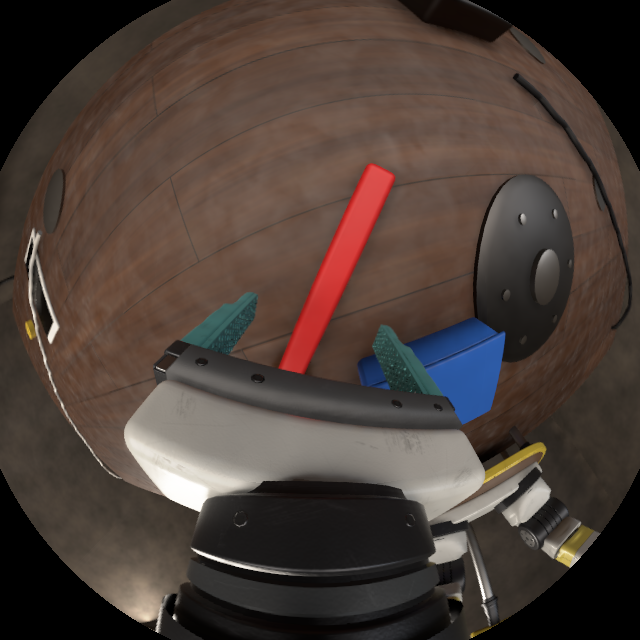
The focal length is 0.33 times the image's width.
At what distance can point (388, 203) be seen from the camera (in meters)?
0.191

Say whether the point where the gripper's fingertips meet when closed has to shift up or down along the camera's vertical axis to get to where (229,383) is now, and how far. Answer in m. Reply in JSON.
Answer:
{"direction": "down", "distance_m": 0.018}

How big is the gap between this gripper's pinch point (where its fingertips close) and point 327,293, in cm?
4.1

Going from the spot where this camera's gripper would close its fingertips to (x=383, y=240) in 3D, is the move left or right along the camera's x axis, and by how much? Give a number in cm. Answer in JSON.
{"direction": "right", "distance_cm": 6.9}

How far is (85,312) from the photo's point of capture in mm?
233

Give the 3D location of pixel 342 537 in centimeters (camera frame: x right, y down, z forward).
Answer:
(0.4, 3.5, 2.1)

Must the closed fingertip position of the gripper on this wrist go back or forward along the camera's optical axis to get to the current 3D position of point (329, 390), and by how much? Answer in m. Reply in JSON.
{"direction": "back", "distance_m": 0.116}

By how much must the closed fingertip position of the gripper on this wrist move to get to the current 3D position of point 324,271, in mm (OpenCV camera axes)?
(6, -49, 20)

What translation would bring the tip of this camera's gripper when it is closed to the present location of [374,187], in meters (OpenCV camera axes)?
(0.055, -0.129, -0.012)

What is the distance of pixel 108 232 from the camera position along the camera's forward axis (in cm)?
18.6

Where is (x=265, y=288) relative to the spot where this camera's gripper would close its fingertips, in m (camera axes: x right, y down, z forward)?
(-0.058, -0.036, 0.040)

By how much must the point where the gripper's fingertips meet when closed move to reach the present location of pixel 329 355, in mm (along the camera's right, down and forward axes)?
(14, 42, 72)

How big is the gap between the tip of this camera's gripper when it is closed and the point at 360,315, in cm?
7.2

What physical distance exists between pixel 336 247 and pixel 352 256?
1.8cm

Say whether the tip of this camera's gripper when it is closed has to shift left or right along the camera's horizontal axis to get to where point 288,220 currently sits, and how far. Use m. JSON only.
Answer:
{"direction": "left", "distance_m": 0.030}

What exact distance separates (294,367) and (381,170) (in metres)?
0.237

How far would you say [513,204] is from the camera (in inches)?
6.48

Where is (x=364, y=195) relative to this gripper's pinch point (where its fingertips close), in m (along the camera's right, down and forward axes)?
(0.045, -0.121, -0.009)

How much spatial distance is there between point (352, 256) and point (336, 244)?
2.0 cm

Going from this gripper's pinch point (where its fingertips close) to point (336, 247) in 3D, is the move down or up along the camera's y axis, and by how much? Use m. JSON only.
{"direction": "up", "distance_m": 0.071}
